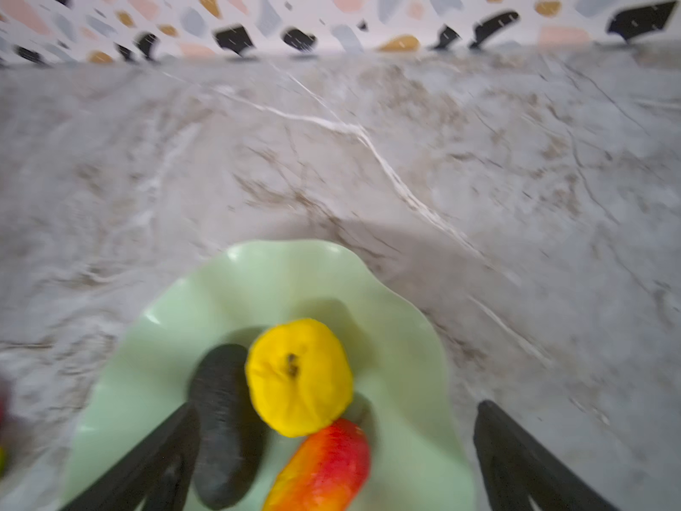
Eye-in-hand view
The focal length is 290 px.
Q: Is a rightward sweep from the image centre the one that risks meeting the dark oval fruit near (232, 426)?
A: no
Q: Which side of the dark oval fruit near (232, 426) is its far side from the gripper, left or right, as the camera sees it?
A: left
